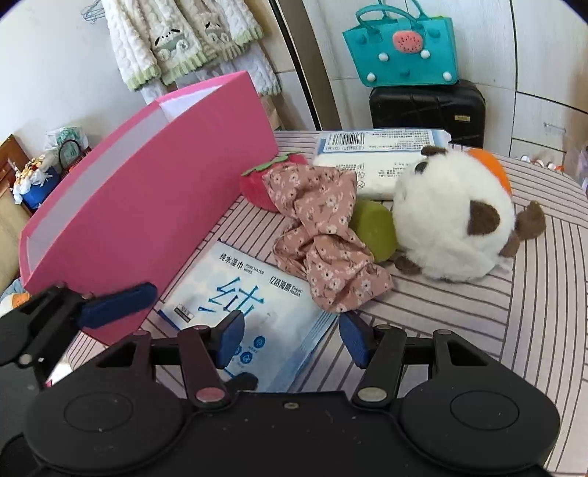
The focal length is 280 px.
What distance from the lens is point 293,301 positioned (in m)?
0.162

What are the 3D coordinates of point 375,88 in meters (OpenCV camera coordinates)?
(0.244, -0.483, 0.664)

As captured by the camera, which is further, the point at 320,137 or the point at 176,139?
the point at 320,137

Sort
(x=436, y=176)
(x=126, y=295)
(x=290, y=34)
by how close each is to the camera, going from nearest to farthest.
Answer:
1. (x=436, y=176)
2. (x=126, y=295)
3. (x=290, y=34)

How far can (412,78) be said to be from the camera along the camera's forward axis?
0.575 meters

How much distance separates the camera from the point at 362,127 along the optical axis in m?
0.963

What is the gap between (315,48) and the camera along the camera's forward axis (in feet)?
2.848

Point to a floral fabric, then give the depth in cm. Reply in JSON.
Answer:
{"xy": [323, 235], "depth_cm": 14.9}

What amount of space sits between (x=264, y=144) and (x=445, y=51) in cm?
60.1

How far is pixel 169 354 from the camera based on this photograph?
0.089 m

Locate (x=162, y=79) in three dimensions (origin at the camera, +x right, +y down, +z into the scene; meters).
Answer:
(-0.444, -0.608, 0.732)

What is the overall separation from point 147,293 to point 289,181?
11.4cm

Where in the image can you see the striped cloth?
(532, 293)

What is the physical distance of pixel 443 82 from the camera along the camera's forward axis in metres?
0.539

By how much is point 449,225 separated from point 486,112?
90.4 centimetres

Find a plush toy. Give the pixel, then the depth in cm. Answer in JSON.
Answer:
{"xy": [456, 217], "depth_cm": 11.2}

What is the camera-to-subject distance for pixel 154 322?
0.205 m

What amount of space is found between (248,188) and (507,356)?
0.756ft

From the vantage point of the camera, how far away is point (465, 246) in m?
0.114

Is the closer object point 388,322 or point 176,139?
point 388,322

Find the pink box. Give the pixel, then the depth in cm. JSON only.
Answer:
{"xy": [146, 205], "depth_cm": 19.0}
